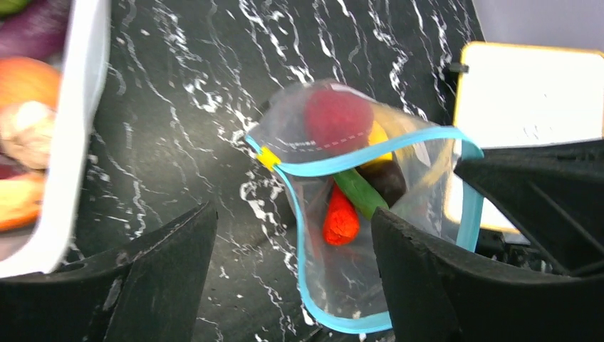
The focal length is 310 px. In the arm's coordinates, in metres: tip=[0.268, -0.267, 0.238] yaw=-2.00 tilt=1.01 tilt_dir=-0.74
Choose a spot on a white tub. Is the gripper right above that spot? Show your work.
White tub: pixel (34, 247)
Where the gripper would land: (210, 202)
Error right in the picture: about -0.121 m
Error up in the picture: about -0.021 m
Picture right, in the arm's axes = (cos(yaw), sin(yaw)) = (cos(-2.00), sin(-2.00)) = (-0.416, -0.909)
Picture up, in the arm's axes = (-sin(yaw), cos(yaw)) = (0.909, -0.416)
Move = error right * picture right + error up * picture up = -0.121 * (-0.416, -0.909) + (-0.021) * (0.909, -0.416) = (0.031, 0.119) m
Target = tip + move = (0.268, -0.267) + (0.031, 0.119) = (0.299, -0.148) m
Length of the move = sqrt(0.031^2 + 0.119^2) = 0.123 m
Lined up (within 0.02 m)? 0.123 >= 0.02, so no
